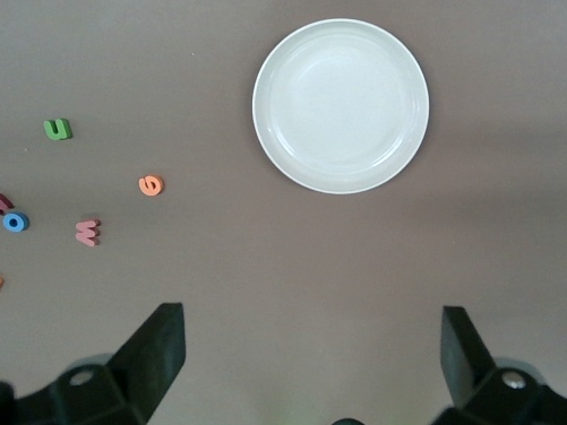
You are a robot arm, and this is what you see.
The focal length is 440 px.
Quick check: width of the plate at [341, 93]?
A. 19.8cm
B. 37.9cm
A.
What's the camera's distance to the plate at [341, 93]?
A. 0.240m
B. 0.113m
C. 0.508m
C.
